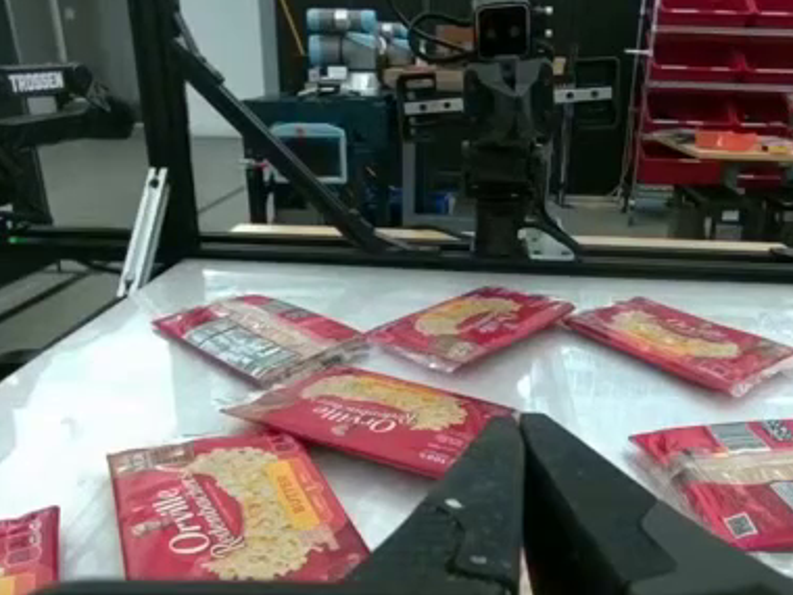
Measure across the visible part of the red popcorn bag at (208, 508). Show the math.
Actual size ≈ 10.8 cm
Opposite edges: (117, 508), (341, 508)
Size in pixels = 341 - 117 = 224 px
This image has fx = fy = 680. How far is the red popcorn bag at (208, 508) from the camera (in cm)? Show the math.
Distance from the camera = focal length × actual size / size in pixels = 680 × 10.8 / 224 = 32.8 cm
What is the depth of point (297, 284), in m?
0.687
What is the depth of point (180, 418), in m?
0.436
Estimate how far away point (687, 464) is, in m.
0.375
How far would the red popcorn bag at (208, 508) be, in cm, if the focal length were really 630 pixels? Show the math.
Distance from the camera = focal length × actual size / size in pixels = 630 × 10.8 / 224 = 30.4 cm
